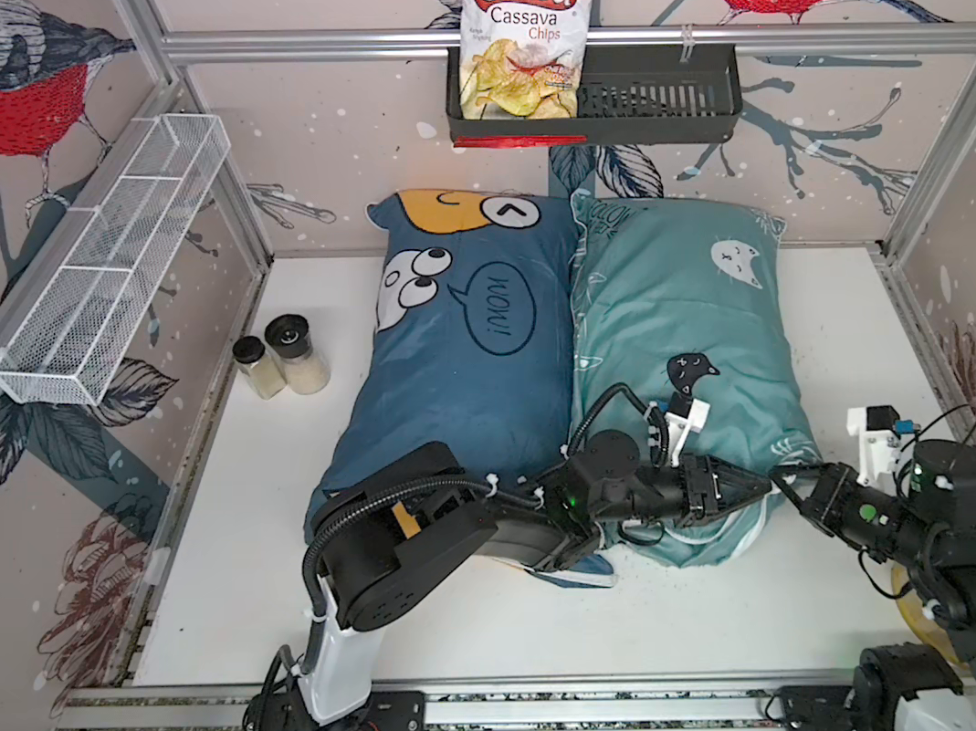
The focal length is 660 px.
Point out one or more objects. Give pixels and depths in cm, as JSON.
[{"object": "large black-lid spice jar", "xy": [287, 336], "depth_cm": 97.1}, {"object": "aluminium frame crossbar", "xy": [180, 41], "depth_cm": 94.9}, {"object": "black wire shelf basket", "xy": [515, 79], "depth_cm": 89.0}, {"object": "small black-lid spice jar", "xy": [249, 349], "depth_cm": 97.8}, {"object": "white wire mesh basket", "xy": [62, 347], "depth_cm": 71.0}]
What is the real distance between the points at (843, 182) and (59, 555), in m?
1.276
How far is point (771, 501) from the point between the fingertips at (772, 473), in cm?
3.4
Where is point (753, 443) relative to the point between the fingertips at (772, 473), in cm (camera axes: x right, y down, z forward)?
0.6, -1.6, 9.0
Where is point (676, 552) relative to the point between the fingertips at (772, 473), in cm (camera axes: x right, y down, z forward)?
-9.4, 12.0, 7.7
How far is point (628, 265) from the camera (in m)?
0.995
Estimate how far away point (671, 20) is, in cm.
96.6
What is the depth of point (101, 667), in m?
0.832
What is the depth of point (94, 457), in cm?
83.4
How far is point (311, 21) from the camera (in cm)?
93.8
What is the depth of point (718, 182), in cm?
118.4
